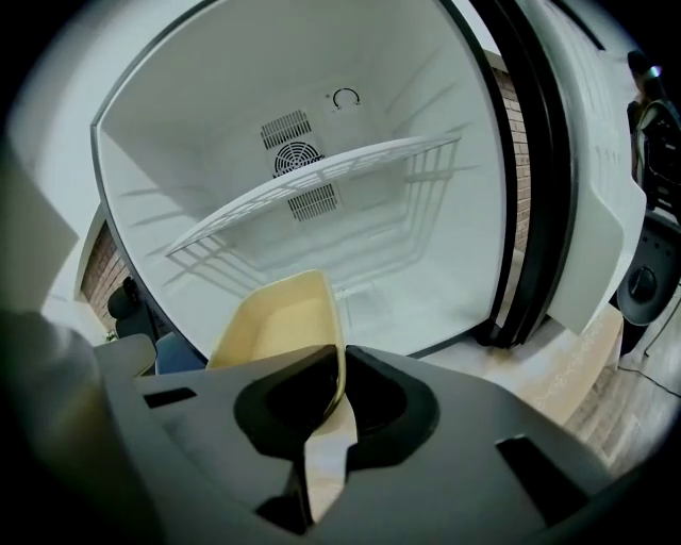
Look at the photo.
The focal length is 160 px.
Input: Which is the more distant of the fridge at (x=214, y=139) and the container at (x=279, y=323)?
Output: fridge
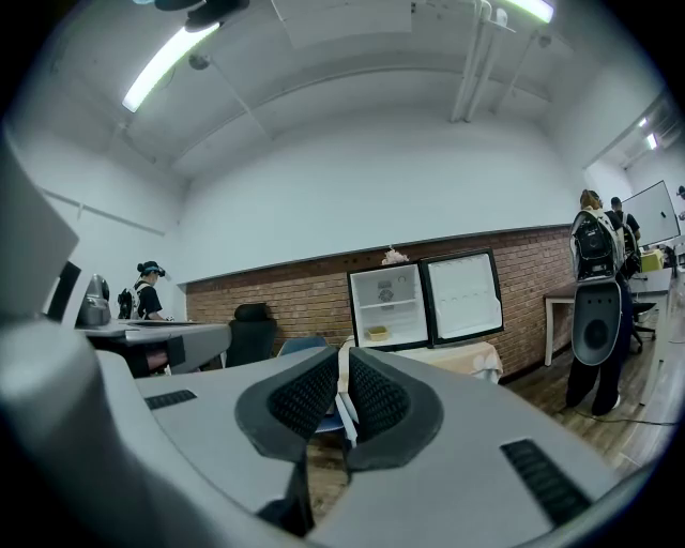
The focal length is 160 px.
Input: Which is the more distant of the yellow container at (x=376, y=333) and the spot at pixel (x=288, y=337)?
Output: spot at pixel (x=288, y=337)
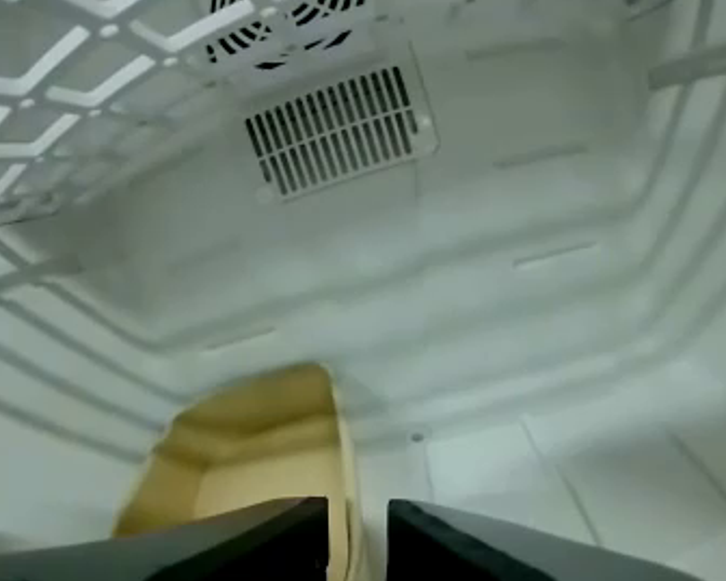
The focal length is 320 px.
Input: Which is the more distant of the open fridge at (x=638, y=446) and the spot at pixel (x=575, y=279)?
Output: spot at pixel (x=575, y=279)
